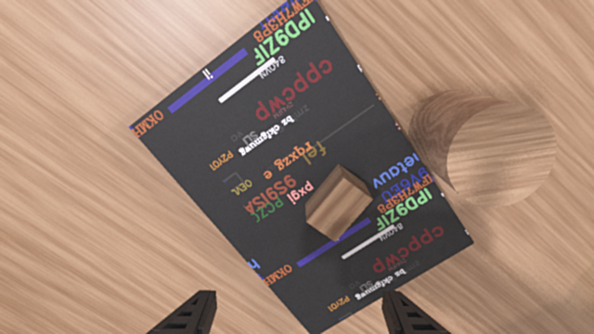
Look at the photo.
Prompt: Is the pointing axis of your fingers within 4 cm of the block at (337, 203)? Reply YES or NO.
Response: YES

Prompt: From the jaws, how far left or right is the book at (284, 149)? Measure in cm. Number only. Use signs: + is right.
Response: -1.1

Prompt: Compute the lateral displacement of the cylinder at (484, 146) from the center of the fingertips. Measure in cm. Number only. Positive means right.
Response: +10.2

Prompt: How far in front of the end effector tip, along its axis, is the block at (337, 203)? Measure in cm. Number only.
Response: 9.6

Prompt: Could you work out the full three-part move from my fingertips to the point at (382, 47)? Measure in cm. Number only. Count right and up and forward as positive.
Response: (+5.8, +9.5, +14.8)

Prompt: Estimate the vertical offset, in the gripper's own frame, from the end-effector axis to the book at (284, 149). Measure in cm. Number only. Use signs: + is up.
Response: +2.6

